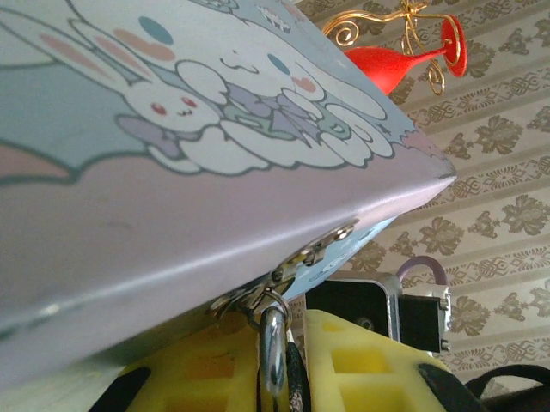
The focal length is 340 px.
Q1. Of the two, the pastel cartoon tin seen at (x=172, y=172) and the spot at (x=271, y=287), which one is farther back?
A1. spot at (x=271, y=287)

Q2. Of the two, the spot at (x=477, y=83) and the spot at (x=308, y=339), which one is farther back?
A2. spot at (x=477, y=83)

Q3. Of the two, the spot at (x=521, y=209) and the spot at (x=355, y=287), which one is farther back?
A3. spot at (x=521, y=209)

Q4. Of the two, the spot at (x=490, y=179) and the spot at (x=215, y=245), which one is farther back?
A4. spot at (x=490, y=179)

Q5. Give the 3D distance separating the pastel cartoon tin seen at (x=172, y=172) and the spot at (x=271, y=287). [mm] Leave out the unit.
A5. 43

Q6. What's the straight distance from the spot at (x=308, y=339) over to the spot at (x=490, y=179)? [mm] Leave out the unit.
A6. 605

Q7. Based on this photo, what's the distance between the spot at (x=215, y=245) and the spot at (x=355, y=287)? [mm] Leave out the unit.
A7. 122

